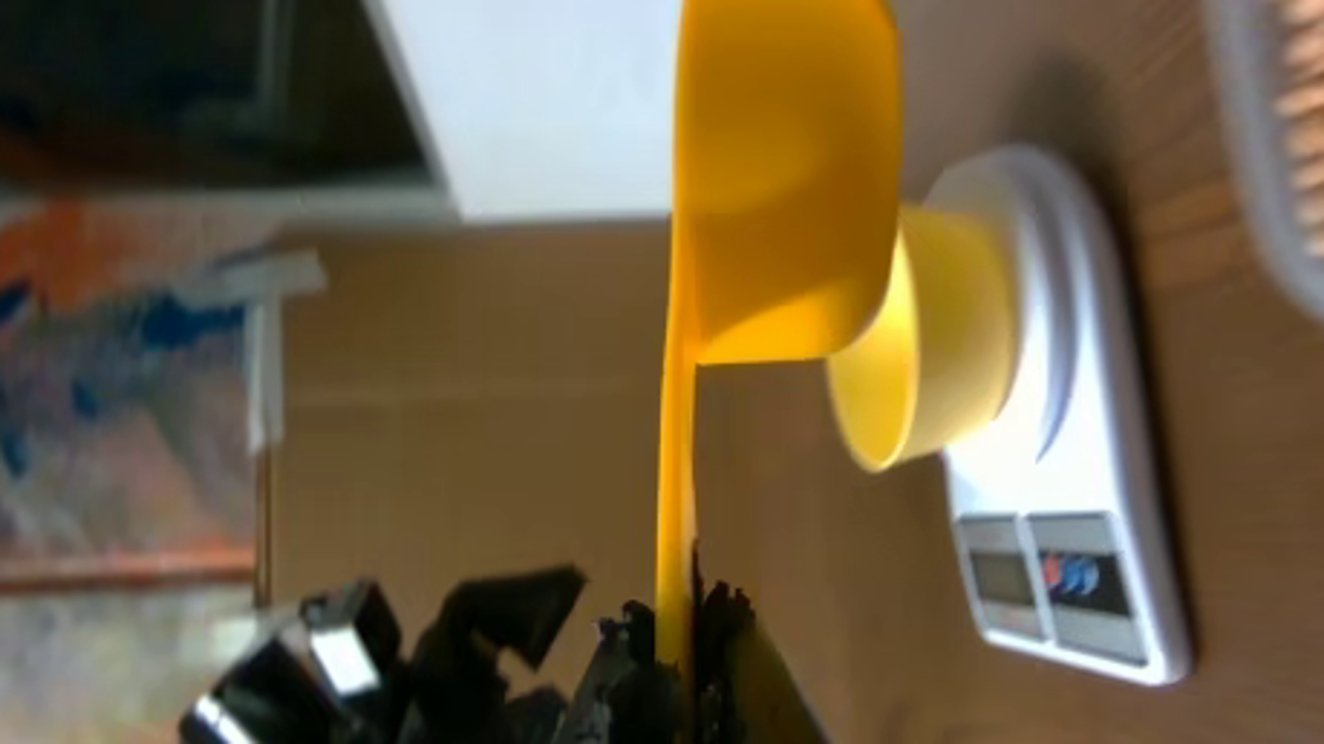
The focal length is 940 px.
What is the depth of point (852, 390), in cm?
45.4
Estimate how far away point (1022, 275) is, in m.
0.359
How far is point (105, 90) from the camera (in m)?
1.190
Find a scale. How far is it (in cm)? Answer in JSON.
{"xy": [1054, 497], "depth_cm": 37.4}
